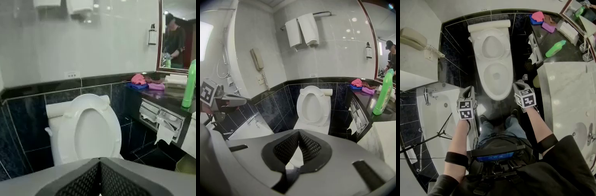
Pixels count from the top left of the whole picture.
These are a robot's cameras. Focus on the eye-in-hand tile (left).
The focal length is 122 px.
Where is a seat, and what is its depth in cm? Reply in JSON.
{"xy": [87, 101], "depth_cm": 59.3}
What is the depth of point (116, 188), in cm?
7.8
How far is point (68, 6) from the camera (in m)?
0.543
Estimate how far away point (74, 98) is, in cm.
78.5
